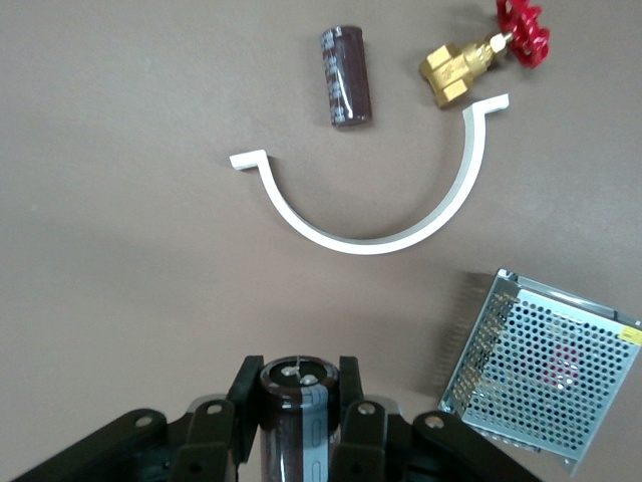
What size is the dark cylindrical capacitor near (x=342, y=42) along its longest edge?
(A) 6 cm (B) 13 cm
(A) 6 cm
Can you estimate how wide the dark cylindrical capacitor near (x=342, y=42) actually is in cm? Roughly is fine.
3 cm
